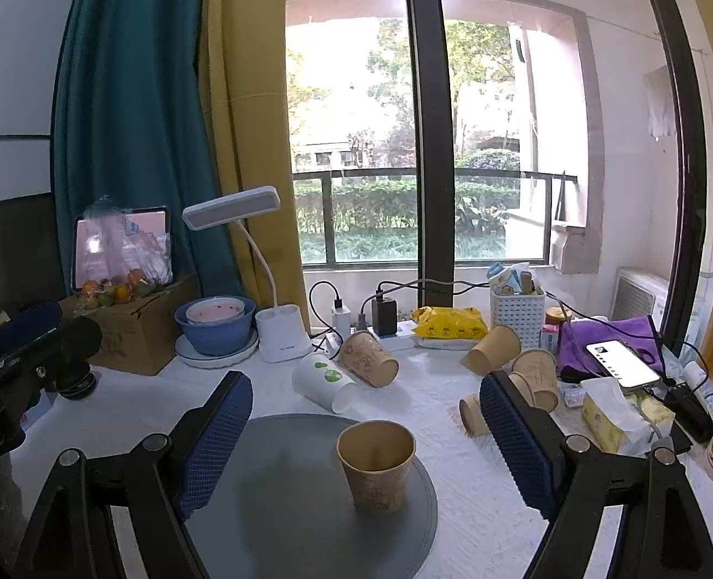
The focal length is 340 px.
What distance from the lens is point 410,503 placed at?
0.295 metres

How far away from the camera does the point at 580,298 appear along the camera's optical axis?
201.3 cm

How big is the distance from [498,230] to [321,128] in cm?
136.9

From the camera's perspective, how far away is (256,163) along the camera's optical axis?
0.552 m

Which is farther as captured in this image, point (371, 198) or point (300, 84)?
point (371, 198)

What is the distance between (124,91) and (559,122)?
2.406m

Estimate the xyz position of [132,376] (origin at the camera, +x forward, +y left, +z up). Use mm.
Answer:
(519, 423, -166)

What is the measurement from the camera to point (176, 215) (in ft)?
2.139

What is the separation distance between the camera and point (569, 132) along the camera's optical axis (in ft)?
5.880

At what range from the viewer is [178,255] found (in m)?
0.680

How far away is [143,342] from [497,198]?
2.218 meters

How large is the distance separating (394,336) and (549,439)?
56.2cm

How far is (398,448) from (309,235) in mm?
1998

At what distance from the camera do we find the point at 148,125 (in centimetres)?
55.9

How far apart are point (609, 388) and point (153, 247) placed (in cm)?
81.8

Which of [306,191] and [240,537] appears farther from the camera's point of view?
[306,191]

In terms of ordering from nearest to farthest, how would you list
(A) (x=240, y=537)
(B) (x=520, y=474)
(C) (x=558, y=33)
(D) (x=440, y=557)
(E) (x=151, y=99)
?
(B) (x=520, y=474) → (D) (x=440, y=557) → (A) (x=240, y=537) → (E) (x=151, y=99) → (C) (x=558, y=33)

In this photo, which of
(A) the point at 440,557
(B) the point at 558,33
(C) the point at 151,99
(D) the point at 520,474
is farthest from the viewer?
(B) the point at 558,33

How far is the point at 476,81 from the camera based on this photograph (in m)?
1.821

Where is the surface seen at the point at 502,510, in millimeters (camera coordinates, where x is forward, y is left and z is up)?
(265, -147, -227)

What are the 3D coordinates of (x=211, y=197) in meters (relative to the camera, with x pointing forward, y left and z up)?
(0.576, 0.275, 0.171)

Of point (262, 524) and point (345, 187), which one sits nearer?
point (262, 524)

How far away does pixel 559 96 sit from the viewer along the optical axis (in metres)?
1.701
